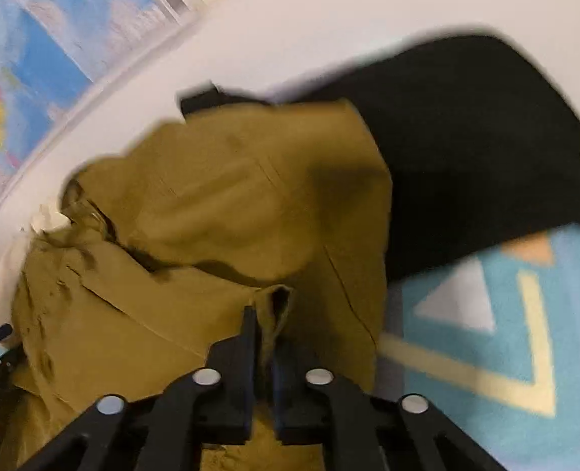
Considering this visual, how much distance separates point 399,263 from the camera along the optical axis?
0.540ft

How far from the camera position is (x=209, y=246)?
0.172 m

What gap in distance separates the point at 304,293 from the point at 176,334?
7.9 cm

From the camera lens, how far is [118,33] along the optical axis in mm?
237

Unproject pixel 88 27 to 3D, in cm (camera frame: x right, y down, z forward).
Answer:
(-20.8, -22.8, 22.6)

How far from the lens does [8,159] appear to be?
0.320 meters

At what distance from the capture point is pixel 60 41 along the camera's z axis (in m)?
0.233

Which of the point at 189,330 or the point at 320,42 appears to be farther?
the point at 320,42

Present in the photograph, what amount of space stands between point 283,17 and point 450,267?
9.45 inches

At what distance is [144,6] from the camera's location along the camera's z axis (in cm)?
21.6

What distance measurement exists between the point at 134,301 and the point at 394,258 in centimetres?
15.9

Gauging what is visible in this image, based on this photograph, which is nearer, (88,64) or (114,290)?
(114,290)

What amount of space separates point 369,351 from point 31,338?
304 mm

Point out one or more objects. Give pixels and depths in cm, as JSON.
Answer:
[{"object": "black garment", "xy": [473, 141], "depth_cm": 17.6}, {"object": "teal patterned cover", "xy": [508, 343], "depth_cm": 12.8}, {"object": "jacket", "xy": [216, 215], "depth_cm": 16.8}]

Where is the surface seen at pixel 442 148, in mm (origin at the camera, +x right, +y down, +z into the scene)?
(101, -57, 182)

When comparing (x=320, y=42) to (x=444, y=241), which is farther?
(x=320, y=42)

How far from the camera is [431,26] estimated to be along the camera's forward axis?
0.211 metres

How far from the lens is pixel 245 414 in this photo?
0.227ft
